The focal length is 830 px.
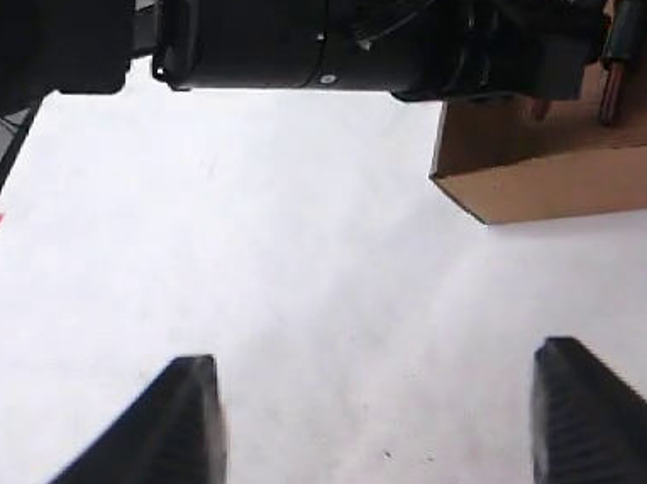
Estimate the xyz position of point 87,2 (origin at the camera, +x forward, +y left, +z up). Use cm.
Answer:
(25.1, 7.2, 7.3)

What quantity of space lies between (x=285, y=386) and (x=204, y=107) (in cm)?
25.2

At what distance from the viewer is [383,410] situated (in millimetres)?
391

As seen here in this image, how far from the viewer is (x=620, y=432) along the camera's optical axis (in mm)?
91

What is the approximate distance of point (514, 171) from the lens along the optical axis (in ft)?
1.112

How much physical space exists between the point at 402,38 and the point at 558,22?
3.00 inches

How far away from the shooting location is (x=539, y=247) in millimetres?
372

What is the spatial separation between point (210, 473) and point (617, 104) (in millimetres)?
304

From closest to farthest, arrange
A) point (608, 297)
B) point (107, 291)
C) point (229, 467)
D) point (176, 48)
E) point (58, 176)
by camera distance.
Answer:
1. point (176, 48)
2. point (608, 297)
3. point (229, 467)
4. point (107, 291)
5. point (58, 176)

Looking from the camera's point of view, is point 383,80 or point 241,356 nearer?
point 383,80

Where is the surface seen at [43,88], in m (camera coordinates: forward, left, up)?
(0.260, 0.087, 0.048)

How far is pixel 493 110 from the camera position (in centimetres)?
40.3

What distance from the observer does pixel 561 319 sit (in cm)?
35.1

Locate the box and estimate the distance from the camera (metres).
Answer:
(627, 166), 0.316 metres

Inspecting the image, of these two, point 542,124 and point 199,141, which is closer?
point 542,124

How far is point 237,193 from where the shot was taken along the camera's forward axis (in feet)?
1.755

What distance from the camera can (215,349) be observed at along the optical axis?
48.4 cm

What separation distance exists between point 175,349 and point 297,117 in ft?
0.528
